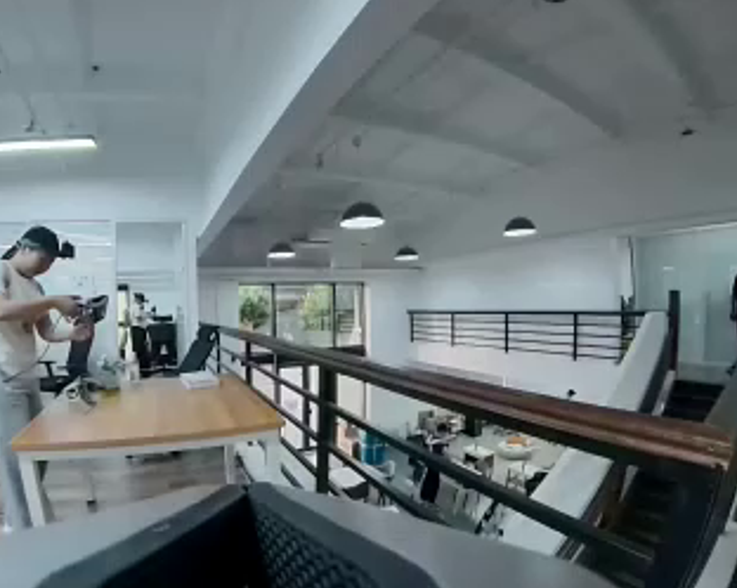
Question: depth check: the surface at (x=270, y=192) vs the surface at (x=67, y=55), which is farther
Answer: surface at (x=270, y=192)

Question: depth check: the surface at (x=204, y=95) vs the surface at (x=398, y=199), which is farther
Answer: surface at (x=398, y=199)

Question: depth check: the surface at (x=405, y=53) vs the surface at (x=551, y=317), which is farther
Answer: surface at (x=551, y=317)

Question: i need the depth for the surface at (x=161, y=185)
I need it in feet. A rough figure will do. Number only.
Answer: 13

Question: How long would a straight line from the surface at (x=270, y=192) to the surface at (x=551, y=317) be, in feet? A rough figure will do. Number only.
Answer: 18

